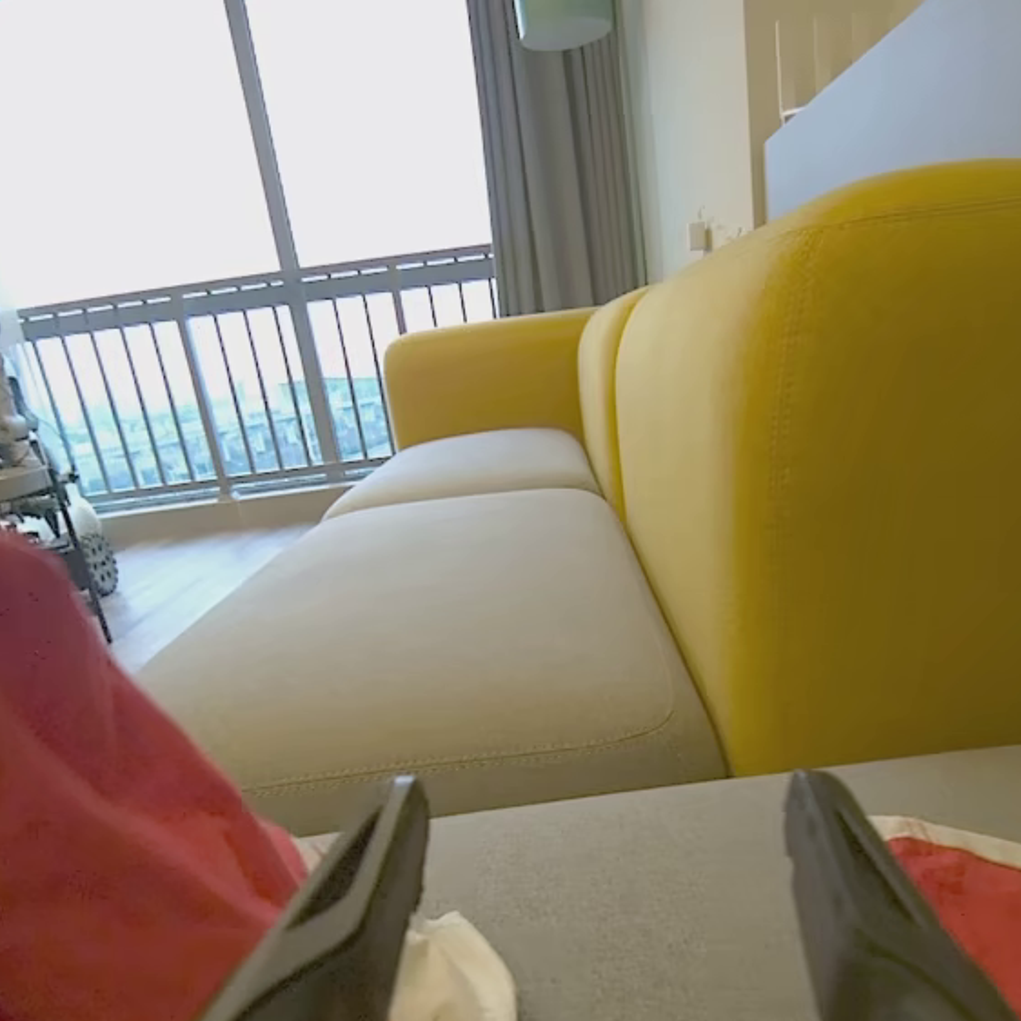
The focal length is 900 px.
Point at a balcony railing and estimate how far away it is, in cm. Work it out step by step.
Position in the image: (215, 400)
Edges: (252, 277), (280, 487)
Apparent span = √((280 - 252)² + (487 - 277)²) = 212 px
Actual span ≈ 71.7 cm
Distance from the camera = focal length × actual span / apparent span = 900 × 71.7 / 212 = 304.4 cm
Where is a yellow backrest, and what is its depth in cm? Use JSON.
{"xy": [918, 376], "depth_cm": 47.9}
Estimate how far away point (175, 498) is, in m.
3.257
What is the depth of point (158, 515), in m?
3.150
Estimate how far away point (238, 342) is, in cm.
311.9
